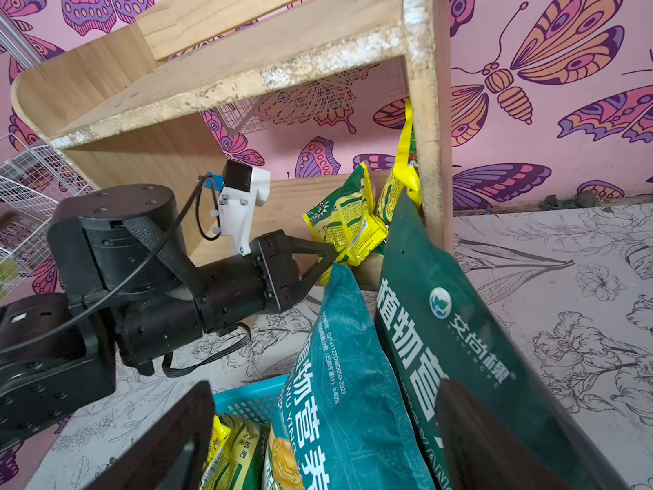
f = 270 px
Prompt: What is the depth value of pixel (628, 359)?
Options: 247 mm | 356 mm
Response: 356 mm

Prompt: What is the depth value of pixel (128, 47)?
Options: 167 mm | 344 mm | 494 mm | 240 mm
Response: 344 mm

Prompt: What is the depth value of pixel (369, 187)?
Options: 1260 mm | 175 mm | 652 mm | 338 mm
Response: 338 mm

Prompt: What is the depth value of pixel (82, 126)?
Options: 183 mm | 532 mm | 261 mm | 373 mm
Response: 261 mm

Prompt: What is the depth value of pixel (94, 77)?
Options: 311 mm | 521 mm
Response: 311 mm

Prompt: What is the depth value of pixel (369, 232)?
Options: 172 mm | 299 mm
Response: 299 mm

